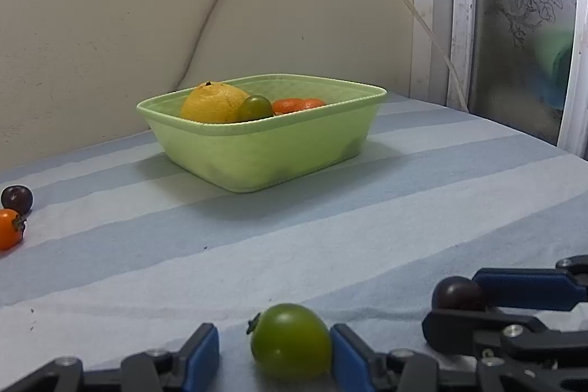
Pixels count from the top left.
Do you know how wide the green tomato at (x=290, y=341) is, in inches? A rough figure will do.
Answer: 1 in
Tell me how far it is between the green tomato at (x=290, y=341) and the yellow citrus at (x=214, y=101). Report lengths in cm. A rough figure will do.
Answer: I'd say 23 cm.
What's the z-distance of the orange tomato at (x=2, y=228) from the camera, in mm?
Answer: 228 mm from the camera.
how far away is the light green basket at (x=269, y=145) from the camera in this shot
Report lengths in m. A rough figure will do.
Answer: Depth: 0.26 m.
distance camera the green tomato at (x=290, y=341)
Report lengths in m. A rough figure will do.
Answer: It's roughly 0.13 m from the lens.
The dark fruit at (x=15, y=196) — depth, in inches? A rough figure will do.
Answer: Somewhere near 11 in.
